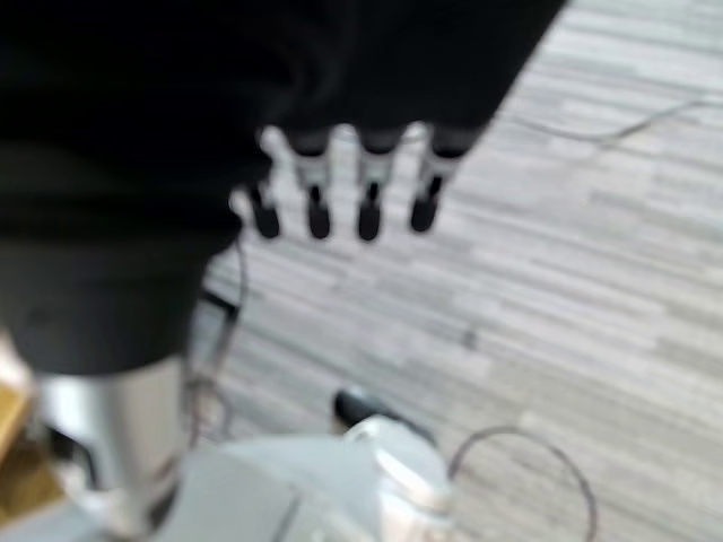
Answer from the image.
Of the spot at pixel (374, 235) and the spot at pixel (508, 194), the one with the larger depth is the spot at pixel (508, 194).
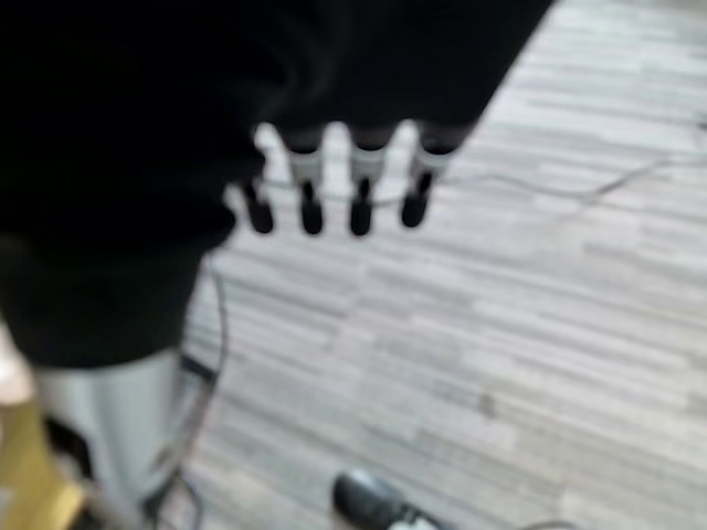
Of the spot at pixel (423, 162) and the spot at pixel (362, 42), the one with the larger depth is the spot at pixel (423, 162).
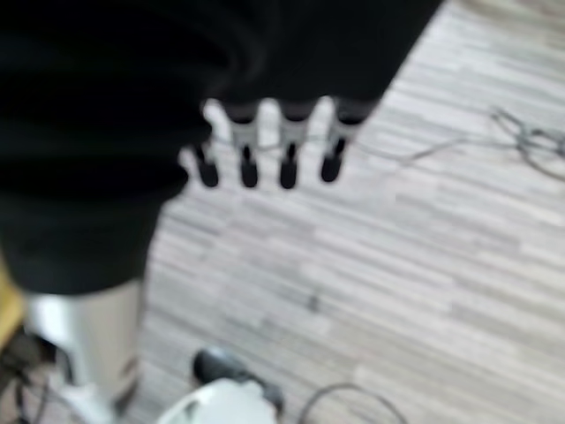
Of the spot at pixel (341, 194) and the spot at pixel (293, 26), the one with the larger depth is the spot at pixel (341, 194).
